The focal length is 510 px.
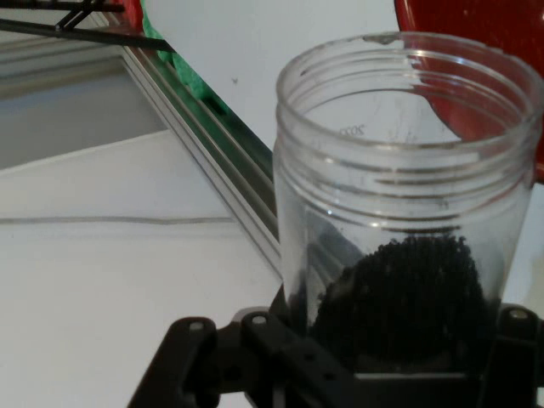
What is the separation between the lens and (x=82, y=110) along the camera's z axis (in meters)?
0.943

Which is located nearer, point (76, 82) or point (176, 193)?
point (176, 193)

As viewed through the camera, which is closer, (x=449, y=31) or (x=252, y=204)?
(x=449, y=31)

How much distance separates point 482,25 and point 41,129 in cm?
83.1

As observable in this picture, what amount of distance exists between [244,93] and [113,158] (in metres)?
0.387

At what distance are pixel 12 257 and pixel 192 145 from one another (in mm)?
295

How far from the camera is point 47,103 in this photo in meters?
0.952

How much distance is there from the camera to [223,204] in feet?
2.467

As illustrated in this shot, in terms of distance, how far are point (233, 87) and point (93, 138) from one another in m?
0.416

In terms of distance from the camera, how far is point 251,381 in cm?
13.1

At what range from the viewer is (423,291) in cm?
12.2

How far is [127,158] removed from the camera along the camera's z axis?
0.843 metres

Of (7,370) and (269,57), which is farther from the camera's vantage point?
(7,370)

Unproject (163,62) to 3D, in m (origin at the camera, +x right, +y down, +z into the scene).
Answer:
(-0.201, -0.262, 0.957)

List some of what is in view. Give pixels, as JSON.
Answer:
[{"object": "jar", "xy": [408, 212]}]

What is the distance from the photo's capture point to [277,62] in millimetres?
451

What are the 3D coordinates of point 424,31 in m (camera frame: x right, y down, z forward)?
(0.063, -0.072, 0.216)

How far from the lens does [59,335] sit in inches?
23.44
